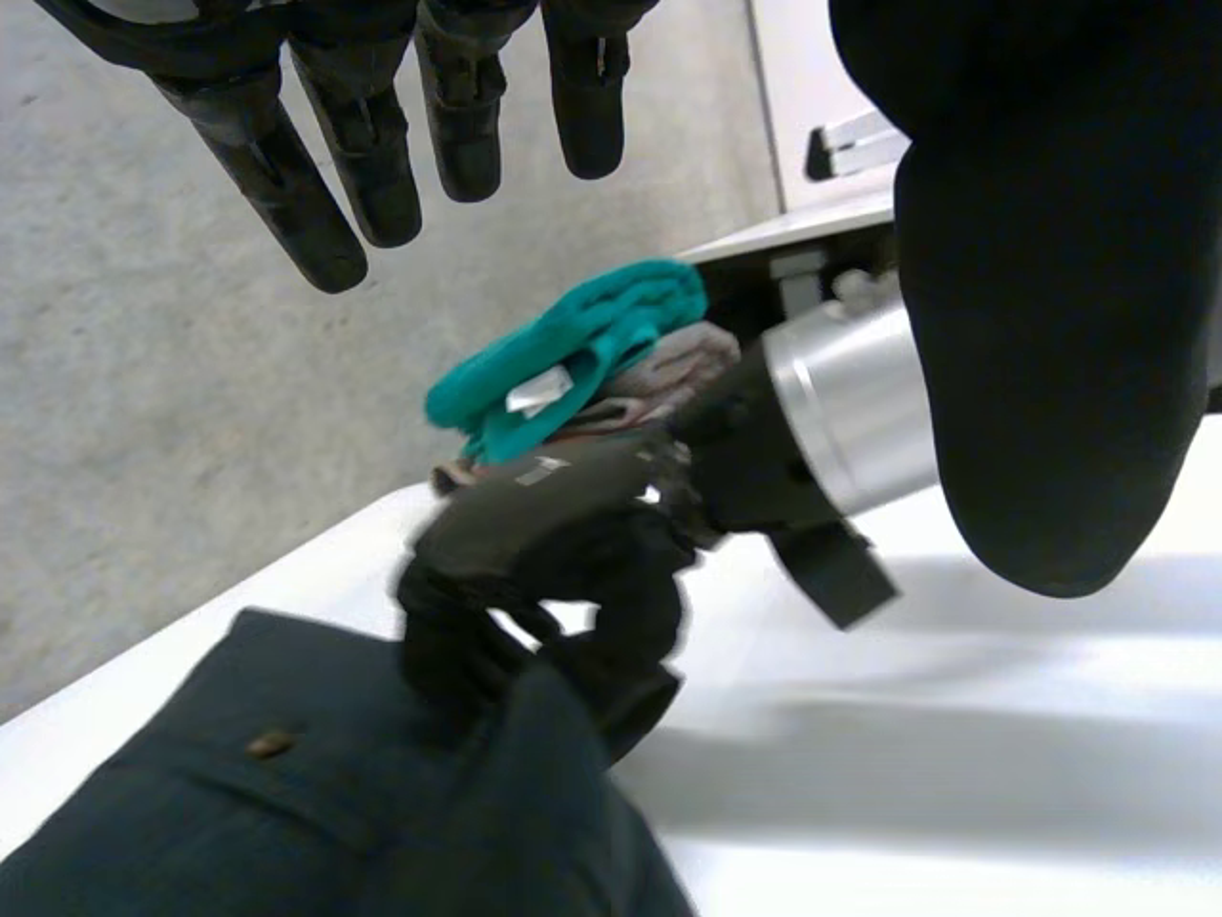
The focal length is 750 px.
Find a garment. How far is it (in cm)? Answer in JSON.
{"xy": [604, 323], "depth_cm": 54.0}
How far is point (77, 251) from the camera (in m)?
0.61
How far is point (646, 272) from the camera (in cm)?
58.2
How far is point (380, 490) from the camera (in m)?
0.90
